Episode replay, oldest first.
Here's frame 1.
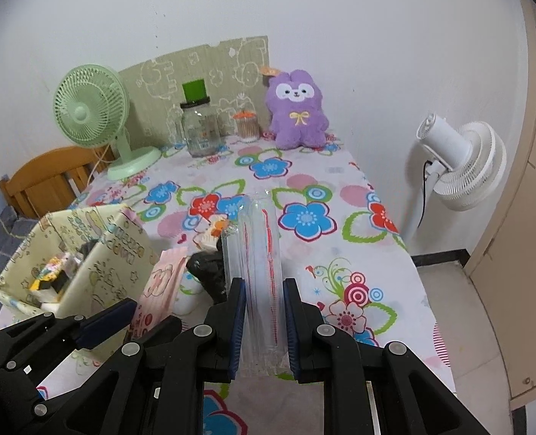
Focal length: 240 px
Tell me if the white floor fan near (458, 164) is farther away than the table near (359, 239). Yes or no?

yes

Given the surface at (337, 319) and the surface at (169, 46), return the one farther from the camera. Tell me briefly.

The surface at (169, 46) is further.

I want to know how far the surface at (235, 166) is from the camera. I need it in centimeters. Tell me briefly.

The surface at (235, 166) sits about 48.0 cm away.

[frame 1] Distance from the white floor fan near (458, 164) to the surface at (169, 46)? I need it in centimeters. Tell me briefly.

Close to 85.2 cm.

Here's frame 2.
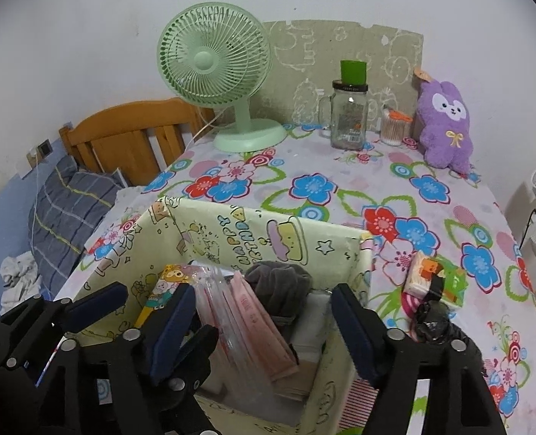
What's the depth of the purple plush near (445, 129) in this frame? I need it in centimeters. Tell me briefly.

Around 35.6 cm.

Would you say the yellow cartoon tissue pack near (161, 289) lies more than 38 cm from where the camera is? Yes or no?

no

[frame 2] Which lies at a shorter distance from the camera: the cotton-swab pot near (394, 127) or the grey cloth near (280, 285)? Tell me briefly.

The nearer one is the grey cloth.

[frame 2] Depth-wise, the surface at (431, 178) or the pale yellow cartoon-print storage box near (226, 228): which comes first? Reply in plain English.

The pale yellow cartoon-print storage box near (226, 228), by the look of it.

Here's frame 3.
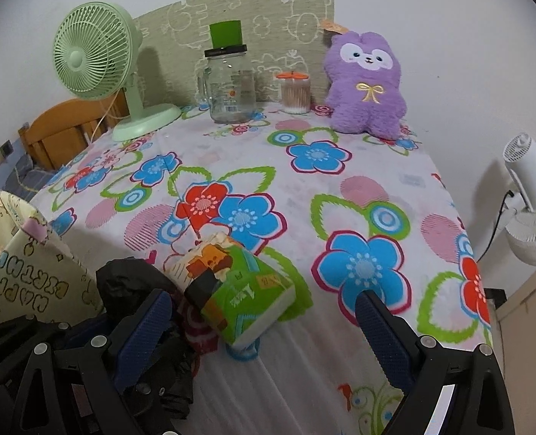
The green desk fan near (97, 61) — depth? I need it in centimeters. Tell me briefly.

It's about 25.4 cm away.

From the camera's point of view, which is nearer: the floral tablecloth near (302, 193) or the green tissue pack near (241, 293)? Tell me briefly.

Looks like the green tissue pack.

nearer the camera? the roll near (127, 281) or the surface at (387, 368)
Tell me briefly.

It looks like the surface at (387, 368) is nearer.

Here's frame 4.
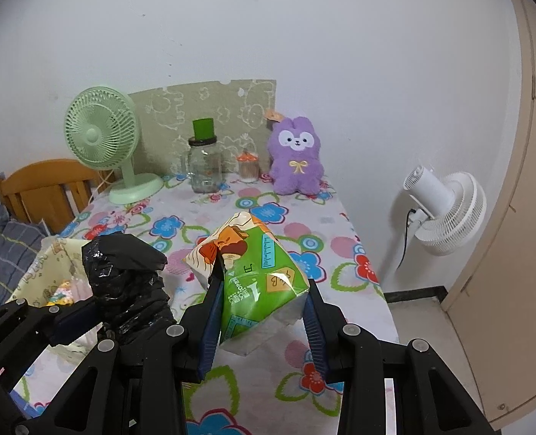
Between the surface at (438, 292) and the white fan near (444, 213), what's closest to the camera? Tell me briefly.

Should be the white fan near (444, 213).

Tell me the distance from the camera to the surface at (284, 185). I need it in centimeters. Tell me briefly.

57.5 cm, roughly.

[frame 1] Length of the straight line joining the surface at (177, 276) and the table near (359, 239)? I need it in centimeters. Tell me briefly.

~22.6 cm

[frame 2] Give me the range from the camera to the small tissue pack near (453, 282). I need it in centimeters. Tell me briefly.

Depth: 18.4 cm.

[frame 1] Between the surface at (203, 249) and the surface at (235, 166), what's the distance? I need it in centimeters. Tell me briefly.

About 23.6 cm.

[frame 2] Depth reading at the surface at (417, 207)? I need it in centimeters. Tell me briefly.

I'd estimate 31.2 cm.

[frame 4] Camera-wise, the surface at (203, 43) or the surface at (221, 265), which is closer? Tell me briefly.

Pretty sure it's the surface at (221, 265).

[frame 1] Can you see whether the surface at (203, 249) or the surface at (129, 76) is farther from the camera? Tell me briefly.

The surface at (129, 76) is further.

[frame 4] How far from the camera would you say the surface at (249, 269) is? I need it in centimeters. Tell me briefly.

Around 11.3 cm.

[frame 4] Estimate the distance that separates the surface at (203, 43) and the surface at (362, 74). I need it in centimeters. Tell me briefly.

Around 45.9 cm.

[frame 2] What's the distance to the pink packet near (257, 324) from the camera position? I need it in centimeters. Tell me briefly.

I'd estimate 16.4 cm.

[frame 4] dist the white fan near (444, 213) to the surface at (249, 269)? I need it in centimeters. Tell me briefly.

69.5 cm or so.

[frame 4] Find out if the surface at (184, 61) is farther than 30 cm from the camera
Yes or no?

yes

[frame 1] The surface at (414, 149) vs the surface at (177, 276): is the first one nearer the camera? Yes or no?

no

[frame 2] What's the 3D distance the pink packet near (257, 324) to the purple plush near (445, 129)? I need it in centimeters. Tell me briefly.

It's about 49.9 cm.

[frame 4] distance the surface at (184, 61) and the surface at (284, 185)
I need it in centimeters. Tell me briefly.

approx 45.9 cm

